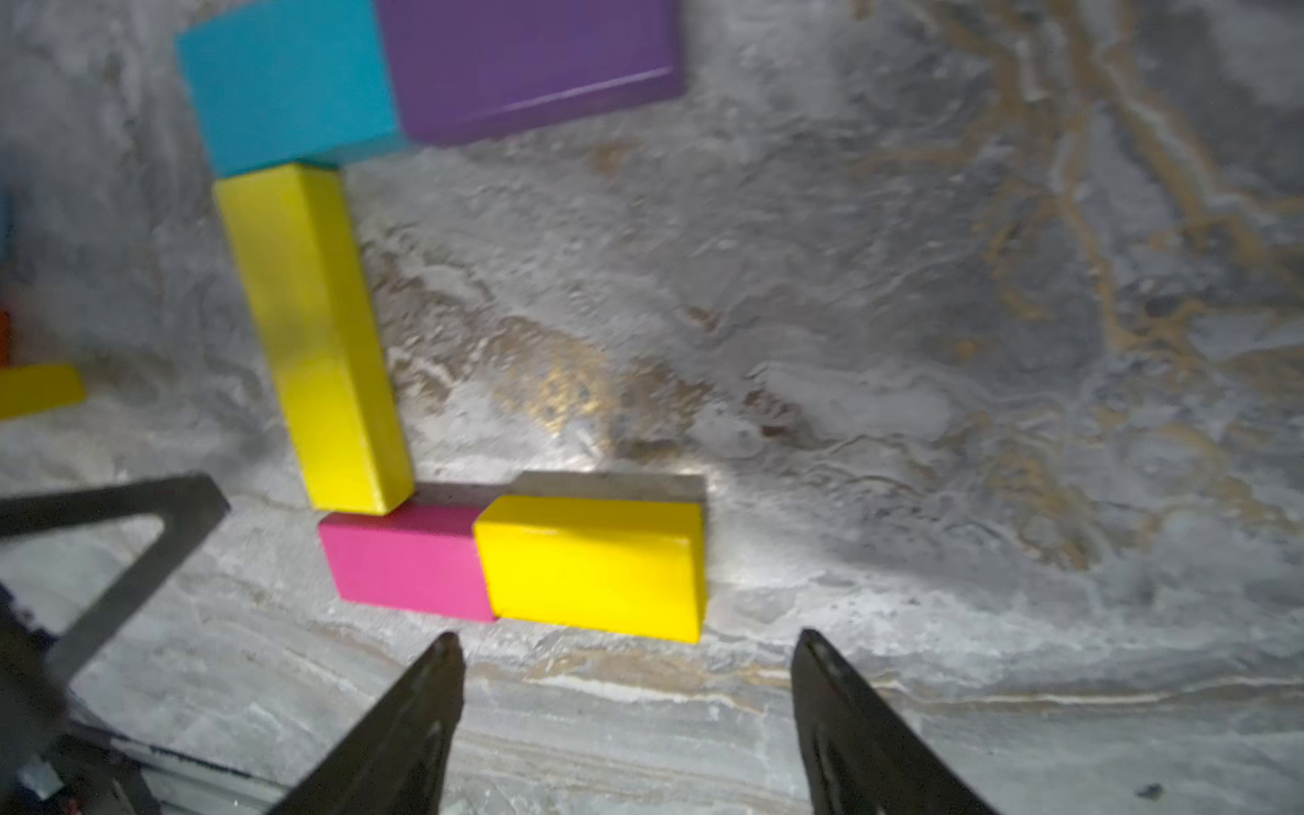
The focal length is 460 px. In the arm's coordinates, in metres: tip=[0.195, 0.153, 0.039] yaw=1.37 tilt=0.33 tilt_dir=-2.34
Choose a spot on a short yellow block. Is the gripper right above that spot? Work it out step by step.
Short yellow block: at (592, 565)
Spot straight below the gripper: (658, 593)
Error right in the picture ≈ -0.017 m
Error up in the picture ≈ 0.004 m
Picture right, in the arm's axes = (cos(yaw), sin(yaw)) = (cos(1.37), sin(1.37)) = (0.199, 0.980)
Picture up, in the arm's axes = (-sin(yaw), cos(yaw)) = (-0.980, 0.199)
Move = error right × picture right + error up × picture up = -0.017 × (0.199, 0.980) + 0.004 × (-0.980, 0.199) = (-0.007, -0.016) m
Target = tip + move = (0.195, 0.153) + (-0.007, -0.016) = (0.188, 0.137) m
Length of the move = √((-0.007)² + (-0.016)²) = 0.017 m
Lined up (within 0.02 m)? 0.017 < 0.02, so yes
